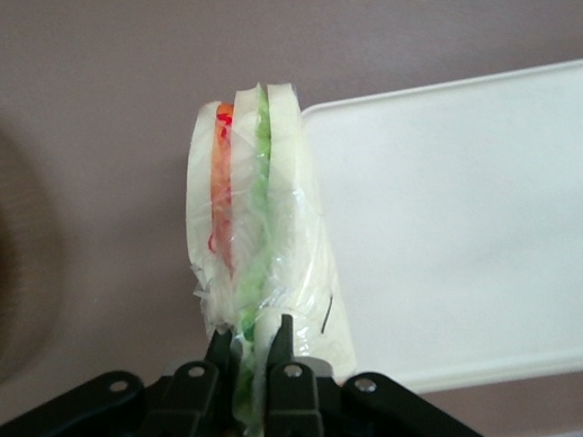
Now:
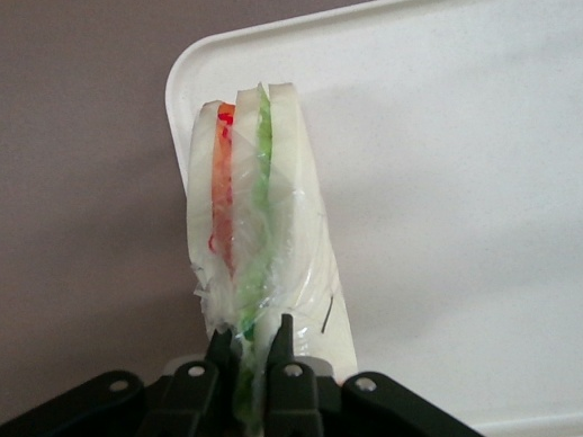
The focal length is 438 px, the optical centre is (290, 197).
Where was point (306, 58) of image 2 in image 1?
[378, 117]
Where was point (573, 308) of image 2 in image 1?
[545, 283]
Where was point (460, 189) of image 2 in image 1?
[475, 205]
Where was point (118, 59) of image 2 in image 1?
hidden
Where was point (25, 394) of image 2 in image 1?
[160, 350]
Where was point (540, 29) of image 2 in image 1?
[527, 104]
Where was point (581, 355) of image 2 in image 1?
[549, 314]
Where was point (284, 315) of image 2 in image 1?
moved
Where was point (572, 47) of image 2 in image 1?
[546, 116]
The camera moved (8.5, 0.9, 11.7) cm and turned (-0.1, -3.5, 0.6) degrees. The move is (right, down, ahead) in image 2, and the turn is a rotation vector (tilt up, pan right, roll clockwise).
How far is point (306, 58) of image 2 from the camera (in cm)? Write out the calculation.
Match in image 1: (378, 117)
Lens distortion: small
With the camera's turn undone = (378, 117) rotated by (0.1, 3.5, -0.6) degrees = (405, 114)
Disparity in x = 405 - 306 = 99 px
Pixels from centre = 405 - 290 = 115 px
Depth = (focal length · move right - pixels from centre · move ahead) / disparity = (438 · 8.5 - 115 · 11.7) / 99 = (3723 - 1345.5) / 99 = 2377.5 / 99 = 24.0 cm
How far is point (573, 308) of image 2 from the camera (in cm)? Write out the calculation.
Match in image 1: (545, 283)
Lens distortion: small
With the camera's turn undone = (545, 283) rotated by (0.1, 3.5, -0.6) degrees = (583, 283)
Disparity in y = 283 - 308 = -25 px
Pixels from centre = 283 - 197 = 86 px
Depth = (focal length · move down - pixels from centre · move ahead) / disparity = (438 · 0.9 - 86 · 11.7) / (-25) = (394.2 - 1006.2) / (-25) = -612 / (-25) = 24.5 cm
